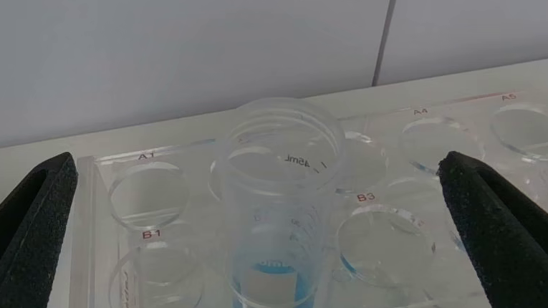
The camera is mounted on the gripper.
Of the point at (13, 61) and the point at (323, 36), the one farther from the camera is the point at (323, 36).
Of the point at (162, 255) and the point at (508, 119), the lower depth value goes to the point at (162, 255).
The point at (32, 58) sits two hundred forty-seven millimetres from the camera.
